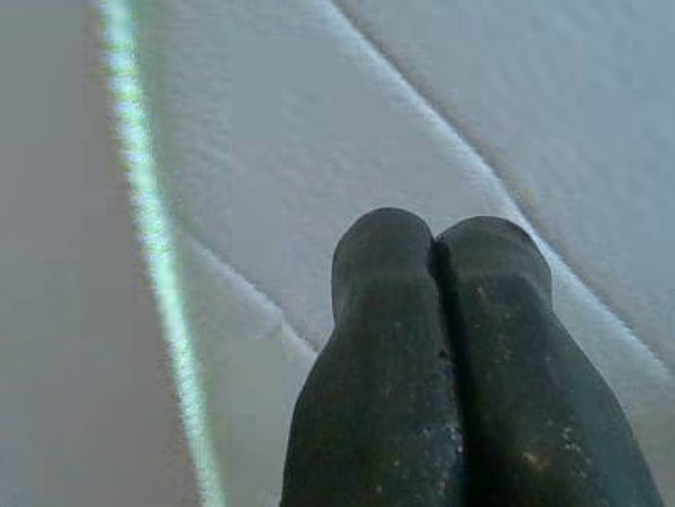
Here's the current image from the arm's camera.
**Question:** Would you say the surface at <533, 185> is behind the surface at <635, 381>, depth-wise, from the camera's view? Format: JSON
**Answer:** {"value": false}

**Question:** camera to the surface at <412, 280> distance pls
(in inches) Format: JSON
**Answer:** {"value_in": 2.9}

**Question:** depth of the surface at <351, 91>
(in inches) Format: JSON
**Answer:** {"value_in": 7.6}

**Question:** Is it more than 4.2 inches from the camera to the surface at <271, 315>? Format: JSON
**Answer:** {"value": true}

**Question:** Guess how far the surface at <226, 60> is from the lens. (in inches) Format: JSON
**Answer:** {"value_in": 7.8}

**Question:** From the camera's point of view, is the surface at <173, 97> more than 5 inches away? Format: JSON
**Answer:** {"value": true}

